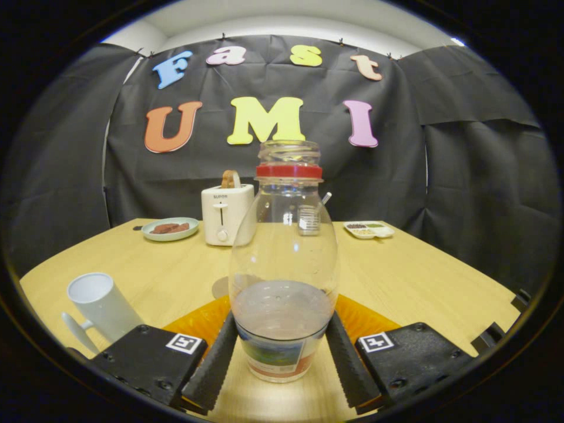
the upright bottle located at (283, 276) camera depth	8 cm
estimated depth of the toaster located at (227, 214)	44 cm
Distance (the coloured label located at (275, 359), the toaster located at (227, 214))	39 cm
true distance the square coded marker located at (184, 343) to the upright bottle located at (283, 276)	6 cm
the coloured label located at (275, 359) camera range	9 cm
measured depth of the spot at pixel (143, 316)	17 cm
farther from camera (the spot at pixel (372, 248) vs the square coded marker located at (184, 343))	the spot at pixel (372, 248)
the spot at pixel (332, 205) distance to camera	80 cm
